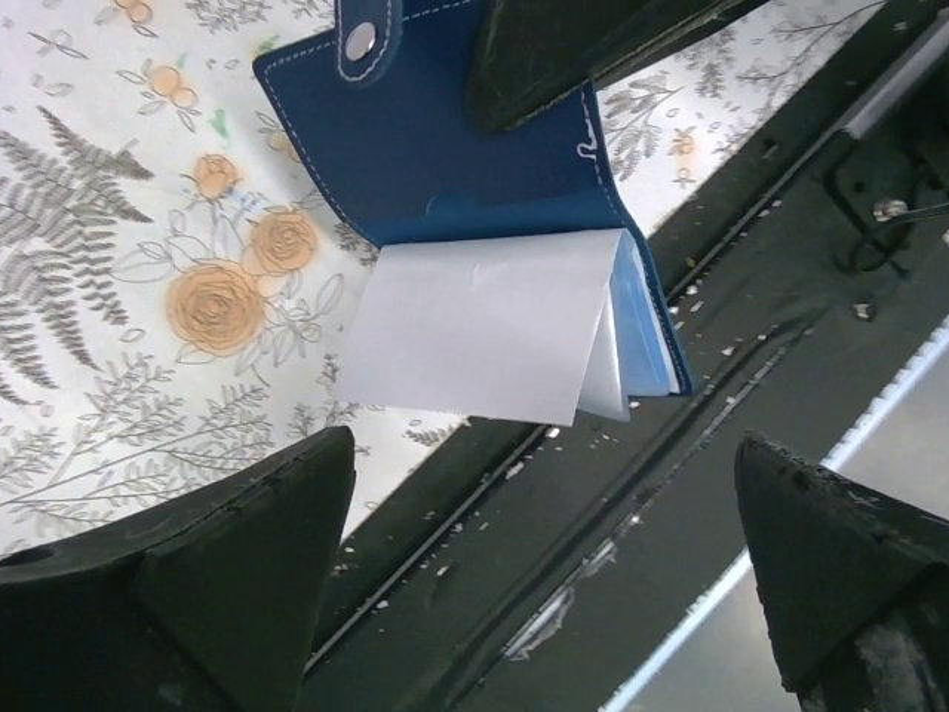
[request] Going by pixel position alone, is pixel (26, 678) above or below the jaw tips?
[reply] Pixel (26, 678) appears below the jaw tips in the camera image.
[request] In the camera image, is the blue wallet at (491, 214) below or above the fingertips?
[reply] The blue wallet at (491, 214) appears above the fingertips in the camera image.
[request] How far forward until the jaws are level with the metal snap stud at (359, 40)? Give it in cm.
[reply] Estimated 7.5 cm.
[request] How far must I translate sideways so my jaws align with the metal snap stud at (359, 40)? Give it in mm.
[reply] It comes to 43 mm left.
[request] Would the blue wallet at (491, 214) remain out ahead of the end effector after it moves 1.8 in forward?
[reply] Yes
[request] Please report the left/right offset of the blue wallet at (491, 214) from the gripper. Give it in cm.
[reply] Maybe 1.5 cm left.
